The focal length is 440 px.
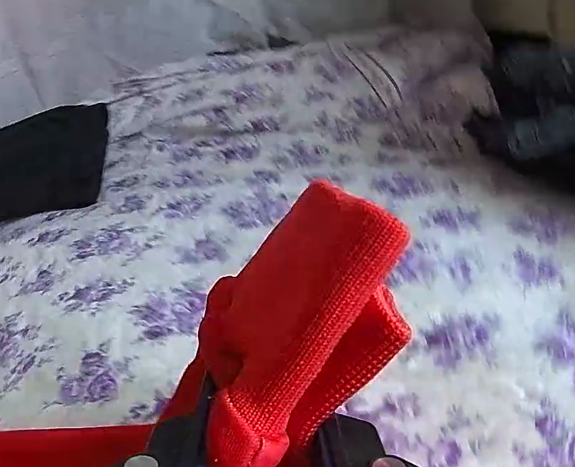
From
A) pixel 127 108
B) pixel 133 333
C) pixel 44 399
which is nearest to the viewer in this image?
pixel 44 399

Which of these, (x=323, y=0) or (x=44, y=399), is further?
(x=323, y=0)

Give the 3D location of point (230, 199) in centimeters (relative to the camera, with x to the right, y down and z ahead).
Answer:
(-6.0, -3.6, 46.0)

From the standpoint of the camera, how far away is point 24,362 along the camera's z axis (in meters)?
0.255

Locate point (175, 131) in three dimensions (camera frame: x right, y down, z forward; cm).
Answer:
(-16.9, -15.8, 64.4)

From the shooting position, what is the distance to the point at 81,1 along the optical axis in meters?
0.640

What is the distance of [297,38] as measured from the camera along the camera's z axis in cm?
74.5

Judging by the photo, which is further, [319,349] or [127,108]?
[127,108]

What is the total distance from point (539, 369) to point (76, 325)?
30.7 centimetres

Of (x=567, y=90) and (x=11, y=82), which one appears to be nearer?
(x=567, y=90)

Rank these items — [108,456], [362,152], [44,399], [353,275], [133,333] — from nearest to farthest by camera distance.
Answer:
[353,275] < [108,456] < [44,399] < [133,333] < [362,152]

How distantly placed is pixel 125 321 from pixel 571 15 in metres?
0.647

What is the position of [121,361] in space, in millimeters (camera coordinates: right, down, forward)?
(-104, 79, 250)

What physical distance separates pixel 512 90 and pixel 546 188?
0.455ft

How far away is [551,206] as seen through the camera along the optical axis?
15.11 inches

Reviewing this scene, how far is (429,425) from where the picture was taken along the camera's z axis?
0.619 ft

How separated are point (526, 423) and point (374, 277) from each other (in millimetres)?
162

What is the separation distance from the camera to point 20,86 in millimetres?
692

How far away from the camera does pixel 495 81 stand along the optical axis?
1.630ft

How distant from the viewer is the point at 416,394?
0.209 metres

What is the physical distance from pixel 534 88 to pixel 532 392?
1.283 feet

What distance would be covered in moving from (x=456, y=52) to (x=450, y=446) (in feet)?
2.252

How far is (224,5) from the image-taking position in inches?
26.73
